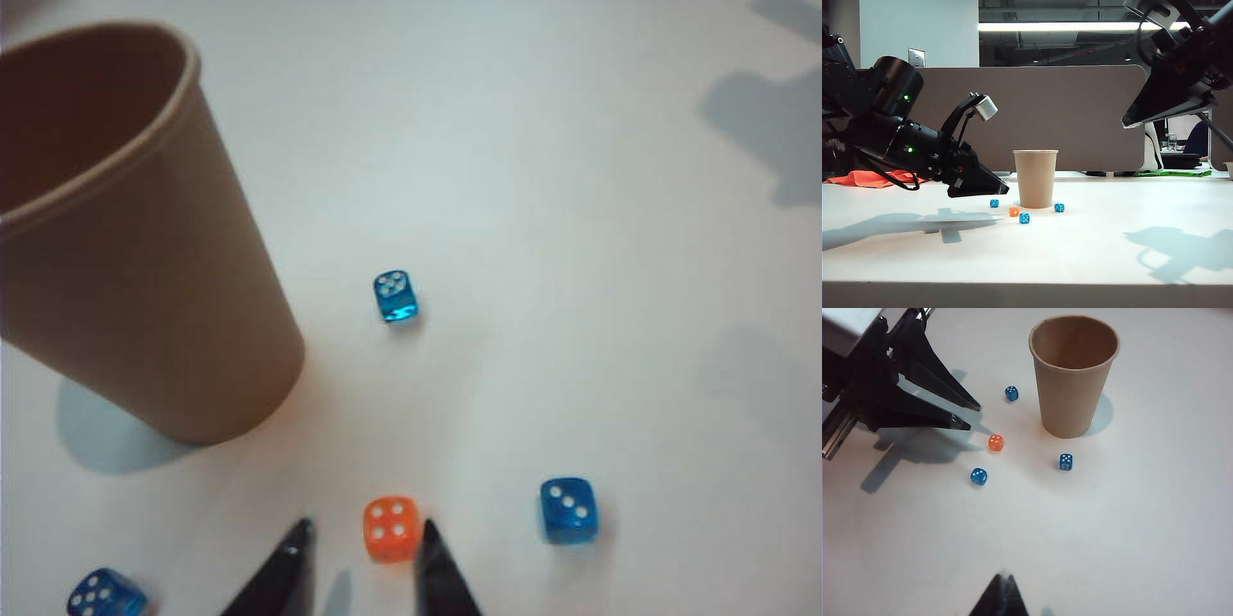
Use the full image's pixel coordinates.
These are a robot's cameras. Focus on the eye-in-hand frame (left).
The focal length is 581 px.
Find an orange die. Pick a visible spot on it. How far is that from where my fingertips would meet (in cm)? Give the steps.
Where the fingertips would meet: at (364, 543), depth ≈ 9.5 cm
Orange die: at (391, 529), depth ≈ 13.4 cm
Ahead = object depth − fingertip depth = 13.4 − 9.5 = 3.9 cm
Right of the fingertips ≈ 0.2 cm
Down from the fingertips ≈ 1.2 cm
Straight-line distance = √(ahead² + right² + down²) = √(3.9² + 0.2² + 1.2²) = 4.1 cm
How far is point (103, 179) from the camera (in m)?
0.098
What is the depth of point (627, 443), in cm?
14.8
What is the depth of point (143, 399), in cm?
14.3
